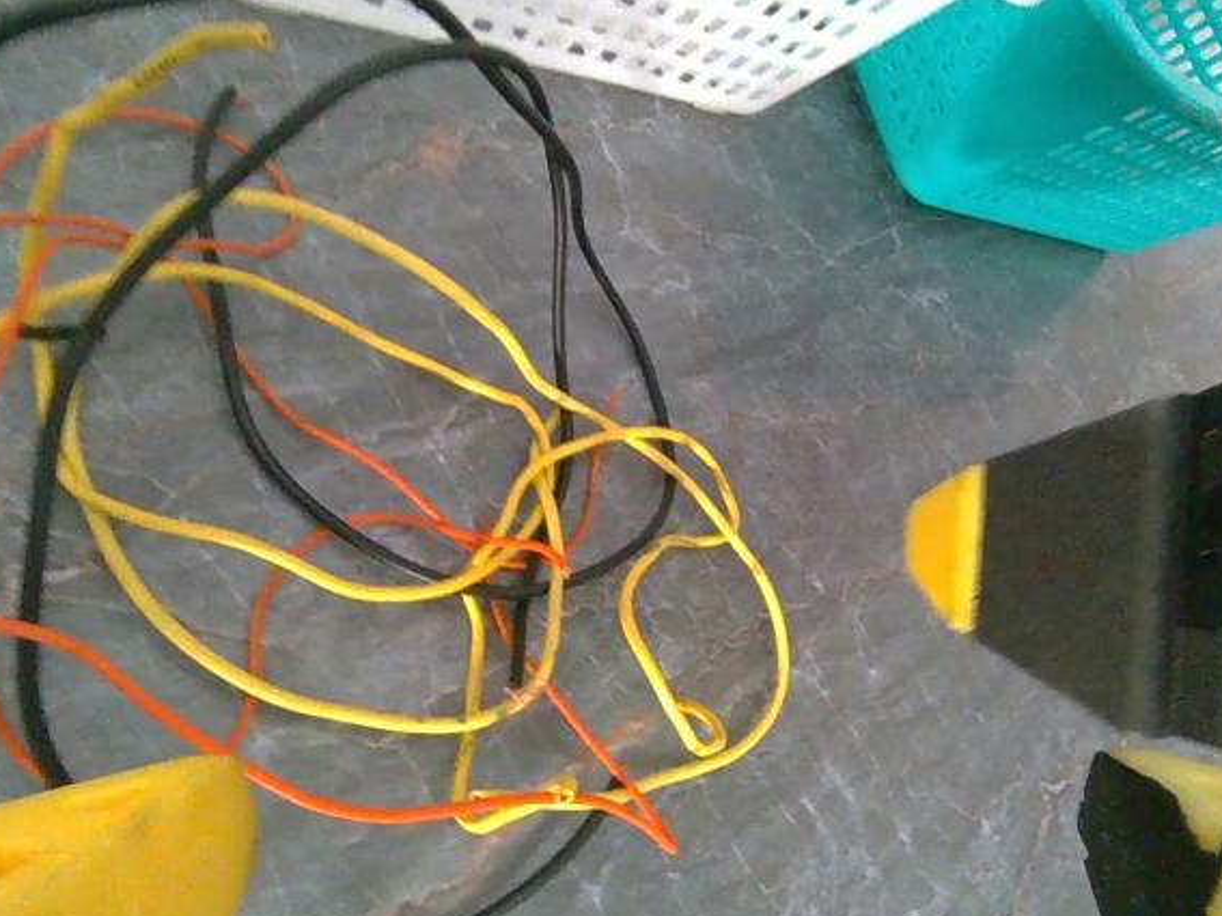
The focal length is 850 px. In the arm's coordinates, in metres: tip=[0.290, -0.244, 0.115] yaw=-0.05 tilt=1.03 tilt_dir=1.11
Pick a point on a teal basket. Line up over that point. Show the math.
Teal basket: pixel (1061, 119)
Going straight down, the gripper lands at: (389, 840)
Error right in the image: about 0.174 m
Error up in the image: about 0.229 m
Image right, in the arm's axes = (cos(yaw), sin(yaw)) = (cos(-0.05), sin(-0.05)) = (0.999, -0.050)
Image up, in the arm's axes = (-sin(yaw), cos(yaw)) = (0.050, 0.999)
Move = error right * image right + error up * image up = 0.174 * (0.999, -0.050) + 0.229 * (0.050, 0.999) = (0.185, 0.220) m
New position = tip + move = (0.290, -0.244) + (0.185, 0.220) = (0.475, -0.024) m
Distance to move = sqrt(0.185^2 + 0.220^2) = 0.287 m
Already lined up (within 0.02 m)? 0.287 >= 0.02, so no
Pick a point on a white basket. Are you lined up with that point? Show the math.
White basket: pixel (720, 37)
Going straight down, the gripper lands at: (389, 840)
Error right in the image: about 0.055 m
Error up in the image: about 0.225 m
Image right, in the arm's axes = (cos(yaw), sin(yaw)) = (cos(-0.05), sin(-0.05)) = (0.999, -0.050)
Image up, in the arm's axes = (-sin(yaw), cos(yaw)) = (0.050, 0.999)
Move = error right * image right + error up * image up = 0.055 * (0.999, -0.050) + 0.225 * (0.050, 0.999) = (0.066, 0.222) m
New position = tip + move = (0.290, -0.244) + (0.066, 0.222) = (0.356, -0.022) m
Distance to move = sqrt(0.066^2 + 0.222^2) = 0.232 m
Lined up (within 0.02 m)? 0.232 >= 0.02, so no
